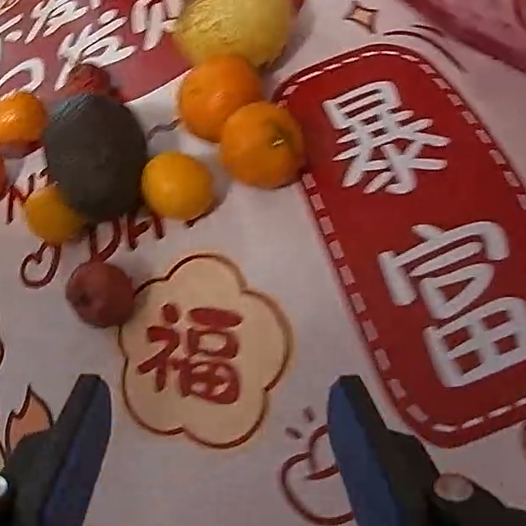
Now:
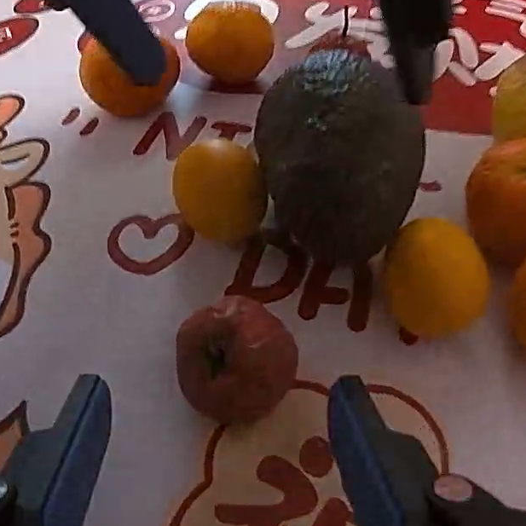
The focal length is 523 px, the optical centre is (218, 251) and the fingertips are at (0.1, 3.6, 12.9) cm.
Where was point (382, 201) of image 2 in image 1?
[116, 173]
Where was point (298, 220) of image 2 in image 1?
[87, 208]
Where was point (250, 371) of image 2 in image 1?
[106, 299]
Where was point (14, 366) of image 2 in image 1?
[14, 373]
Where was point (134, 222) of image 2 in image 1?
[28, 260]
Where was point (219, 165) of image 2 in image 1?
[42, 205]
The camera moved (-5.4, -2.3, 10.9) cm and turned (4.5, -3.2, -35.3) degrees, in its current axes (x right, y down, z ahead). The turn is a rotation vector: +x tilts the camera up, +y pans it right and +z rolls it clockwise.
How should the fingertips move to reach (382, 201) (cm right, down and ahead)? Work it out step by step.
Match in image 1: (116, 173)
Lens distortion: small
With the camera's turn undone = (116, 173) rotated by (-4.5, 3.2, 35.3) degrees = (196, 177)
Disparity in x = 196 - 382 = -186 px
Pixels from centre = 196 - 218 = -22 px
Depth = (focal length * move right - pixels from centre * move ahead) / disparity = (523 * (-5.4) - (-22) * 10.9) / (-186) = (-2824.2 - (-239.8)) / (-186) = -2584.4 / (-186) = 13.9 cm
Right of the camera: about 4.5 cm
Down from the camera: about -1.4 cm
From the fingertips = (right, down, depth) - fingertips = (4.5, -1.4, 13.9) - (0.1, 3.6, 12.9) = (4.4, -5.0, 1.0) cm
Between the fingers? no
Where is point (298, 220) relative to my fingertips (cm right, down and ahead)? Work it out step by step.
Match in image 1: (87, 208)
Lens distortion: small
With the camera's turn undone = (87, 208) rotated by (-4.5, 3.2, 35.3) degrees = (153, 189)
Disparity in x = 153 - 298 = -145 px
Pixels from centre = 153 - 218 = -65 px
Depth = (focal length * move right - pixels from centre * move ahead) / disparity = (523 * (-5.4) - (-65) * 10.9) / (-145) = (-2824.2 - (-708.5)) / (-145) = -2115.7 / (-145) = 14.6 cm
Right of the camera = (x - centre x) * depth / focal length = (298 - 218) * 14.6 / 523 = 2.2 cm
Down from the camera = (y - centre y) * depth / focal length = (220 - 251) * 14.6 / 523 = -0.9 cm
From the fingertips = (right, down, depth) - fingertips = (2.2, -0.9, 14.6) - (0.1, 3.6, 12.9) = (2.1, -4.5, 1.7) cm
Between the fingers? no
